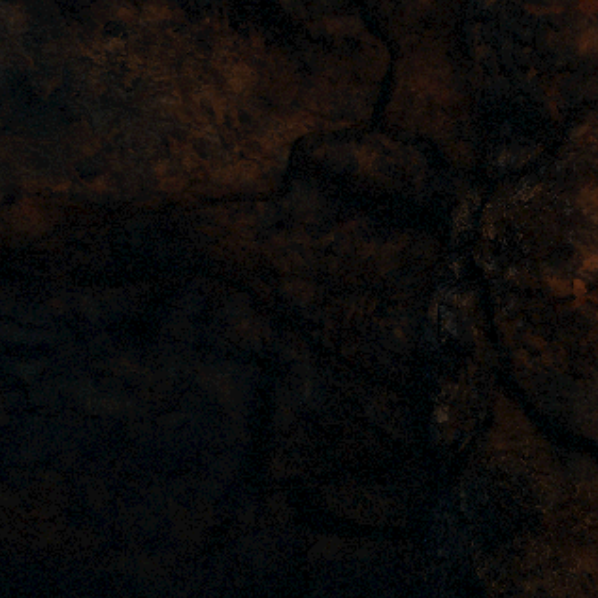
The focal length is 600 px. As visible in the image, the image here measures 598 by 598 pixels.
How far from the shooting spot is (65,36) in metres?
4.25

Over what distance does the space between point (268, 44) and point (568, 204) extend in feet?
7.34

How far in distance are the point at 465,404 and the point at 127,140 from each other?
2754 millimetres

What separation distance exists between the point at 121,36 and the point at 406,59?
1983mm

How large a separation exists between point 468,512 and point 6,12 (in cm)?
444

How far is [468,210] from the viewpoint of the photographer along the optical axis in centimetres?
402

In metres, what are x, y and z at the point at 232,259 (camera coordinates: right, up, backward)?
(-0.44, 0.32, -4.46)

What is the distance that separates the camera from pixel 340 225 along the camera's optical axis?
4.39 meters

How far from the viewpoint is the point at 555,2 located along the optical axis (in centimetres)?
327

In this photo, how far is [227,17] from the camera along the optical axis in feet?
13.2

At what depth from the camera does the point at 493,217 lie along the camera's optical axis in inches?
148

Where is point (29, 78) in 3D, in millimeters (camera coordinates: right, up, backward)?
(-1787, 1525, -4255)

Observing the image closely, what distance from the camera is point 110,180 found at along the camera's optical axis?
13.1 ft

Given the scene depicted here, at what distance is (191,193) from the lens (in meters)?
4.09

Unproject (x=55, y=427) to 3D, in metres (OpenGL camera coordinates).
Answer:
(-1.44, -0.74, -4.10)

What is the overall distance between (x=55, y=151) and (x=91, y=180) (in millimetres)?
301

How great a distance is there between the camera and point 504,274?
3.52 m

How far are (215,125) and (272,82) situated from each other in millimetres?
490
